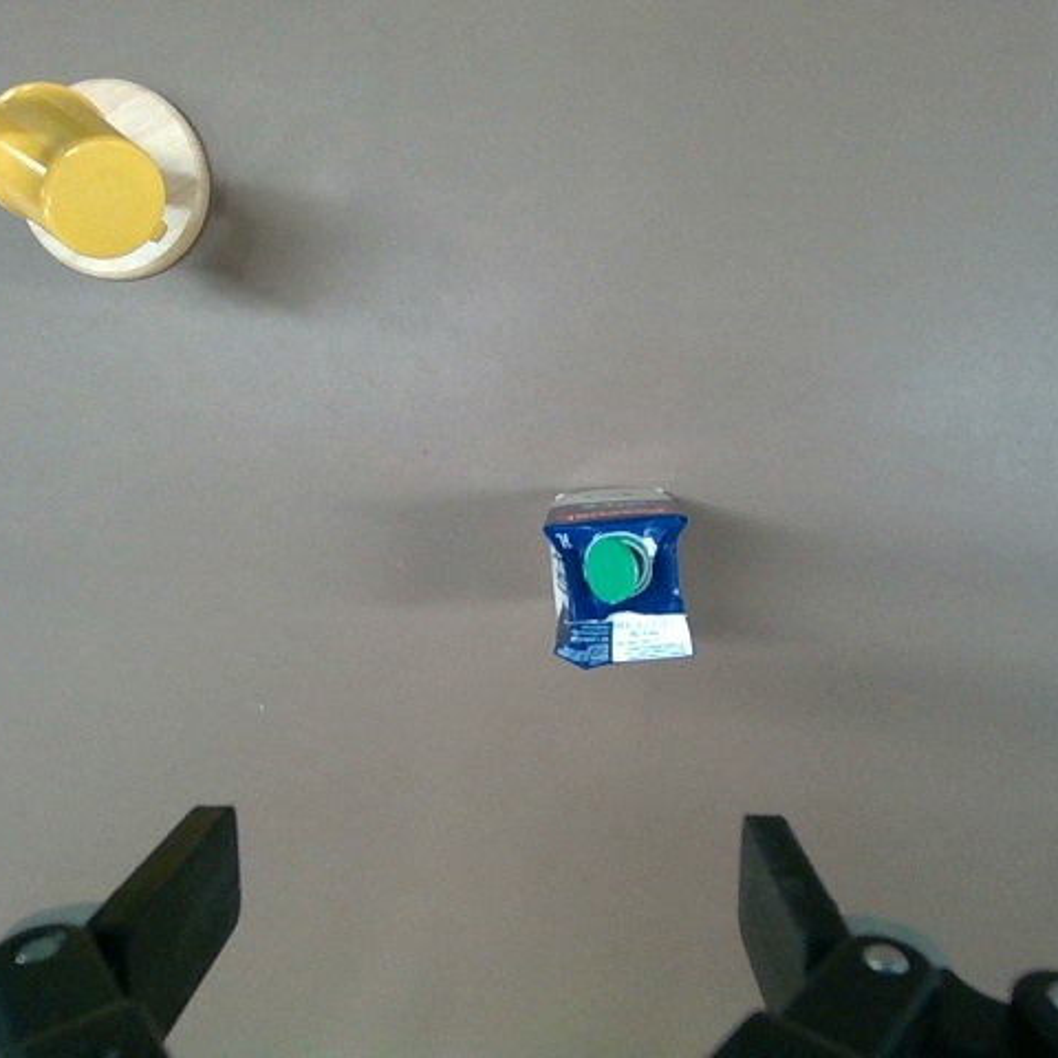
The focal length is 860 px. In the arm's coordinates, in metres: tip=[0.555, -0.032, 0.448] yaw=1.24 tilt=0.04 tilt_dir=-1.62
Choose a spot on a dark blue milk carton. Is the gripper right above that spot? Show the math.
Dark blue milk carton: pixel (613, 538)
Spot straight below the gripper: (558, 561)
Offset right in the image ≈ 0.033 m
Offset up in the image ≈ 0.036 m
Image right, in the arm's axes = (cos(yaw), sin(yaw)) = (cos(1.24), sin(1.24)) = (0.325, 0.946)
Image up, in the arm's axes = (-sin(yaw), cos(yaw)) = (-0.946, 0.325)
Move = offset right · image right + offset up · image up = 0.033 · (0.325, 0.946) + 0.036 · (-0.946, 0.325) = (-0.023, 0.043) m
New position = tip + move = (0.555, -0.032) + (-0.023, 0.043) = (0.532, 0.011) m
Length of the move = √((-0.023)² + 0.043²) = 0.049 m
Lined up (within 0.02 m)? 0.049 ≥ 0.02, so no
